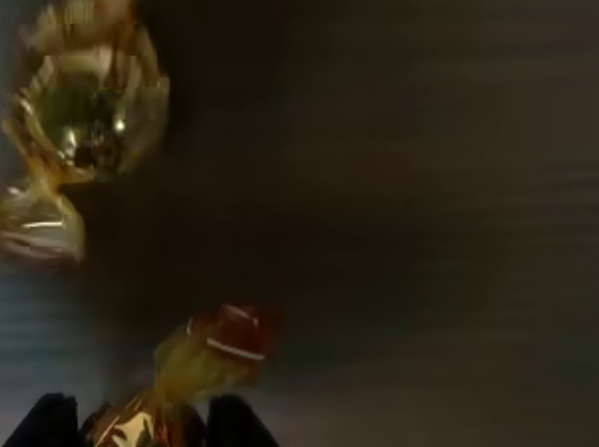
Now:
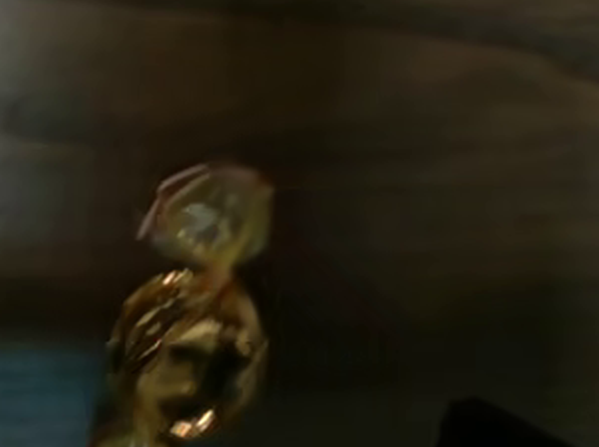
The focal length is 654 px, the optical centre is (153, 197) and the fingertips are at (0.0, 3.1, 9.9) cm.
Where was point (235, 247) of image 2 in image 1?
out of view
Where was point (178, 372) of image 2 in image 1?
[72, 107]
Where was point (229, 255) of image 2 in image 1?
out of view
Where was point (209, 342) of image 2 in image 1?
[103, 68]
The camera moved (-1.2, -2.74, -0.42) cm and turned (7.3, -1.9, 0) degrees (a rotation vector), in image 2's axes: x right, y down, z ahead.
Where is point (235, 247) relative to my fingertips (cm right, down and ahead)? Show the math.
In image 1: out of view, so can't triangulate
Depth by eye ≈ 9.8 cm
Right of the camera = (x - centre x) · depth / focal length = (235 - 153) · 9.8 / 654 = 1.2 cm
Down from the camera = (y - centre y) · depth / focal length = (247 - 197) · 9.8 / 654 = 0.7 cm
Offset = (right, down, depth) - fingertips = (1.2, 0.7, 9.8) - (0.0, 3.1, 9.9) = (1.2, -2.4, -0.1) cm
If I closed now, would that point be between the fingertips? no
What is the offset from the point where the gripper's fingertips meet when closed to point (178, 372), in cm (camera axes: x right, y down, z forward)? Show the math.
In image 1: (72, 107)
Lens distortion: small
With the camera's turn undone = (72, 107) rotated by (-7.3, 1.9, 0) degrees = (95, 191)
Shift in y = 191 - 372 = -181 px
Pixels from centre = 191 - 197 = -6 px
Depth = (focal length · move down - pixels from centre · move ahead) / shift = (654 · (-2.74) - (-6) · (-0.42)) / (-181) = (-1791.96 - 2.52) / (-181) = -1794.48 / (-181) = 9.9 cm
Right of the camera = (x - centre x) · depth / focal length = (178 - 153) · 9.9 / 654 = 0.4 cm
Down from the camera = (y - centre y) · depth / focal length = (372 - 197) · 9.9 / 654 = 2.6 cm
Offset = (right, down, depth) - fingertips = (0.4, 2.6, 9.9) - (0.0, 3.1, 9.9) = (0.4, -0.5, 0.0) cm
If I closed now, would that point be between the fingertips? yes
